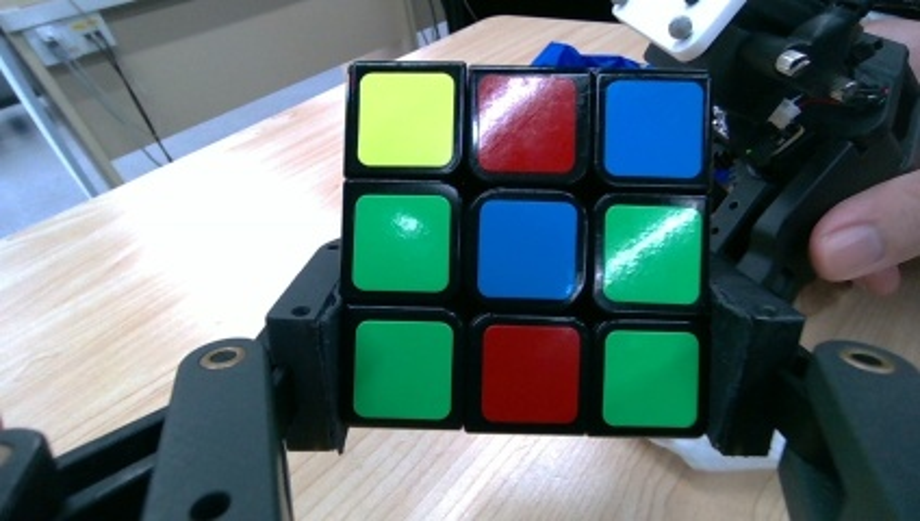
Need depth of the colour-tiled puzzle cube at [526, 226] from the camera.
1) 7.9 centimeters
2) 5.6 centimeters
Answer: 1
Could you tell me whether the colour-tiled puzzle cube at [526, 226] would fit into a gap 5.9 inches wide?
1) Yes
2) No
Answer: 1
